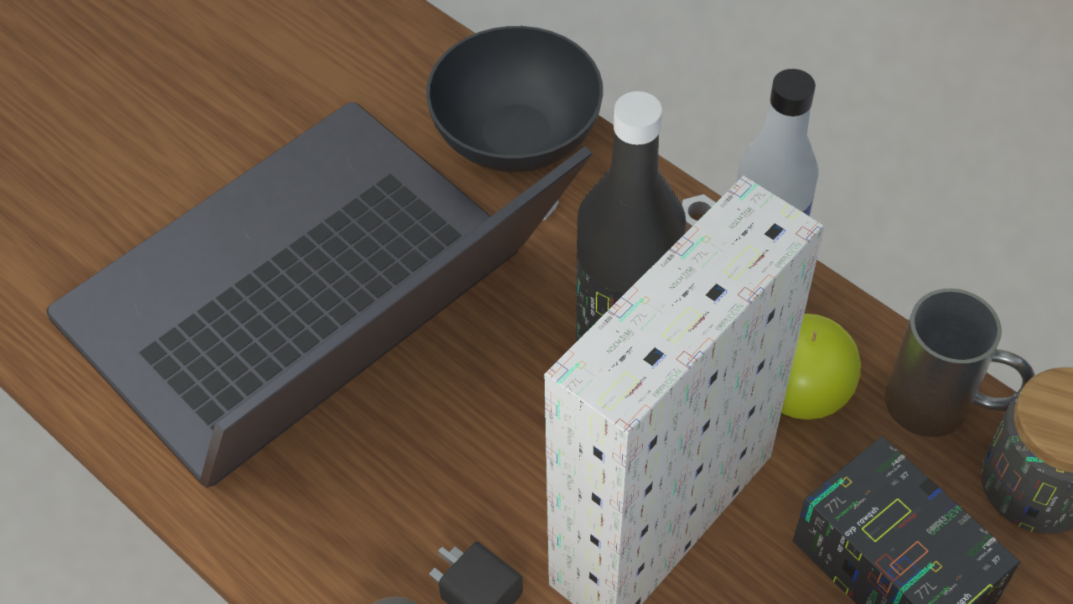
(1) Farther one, the surface at (60, 453) or the box at (674, 398)?
Solution: the surface at (60, 453)
(2) The laptop at (288, 286) vs the surface at (998, 367): is the first one nearer the camera?
Solution: yes
(3) Taking 2 m as the threshold, is the mug at (940, 382) beyond it from the camera?
Solution: no
(4) Find the depth of the surface at (343, 406). Report lengths in metres.
Solution: 1.19 m
(5) Of the surface at (333, 315) and the surface at (695, 62), which lies nearer to the camera?
Solution: the surface at (333, 315)
(6) 0.7 m: is the surface at (966, 398) farther than that from the camera?
Solution: yes
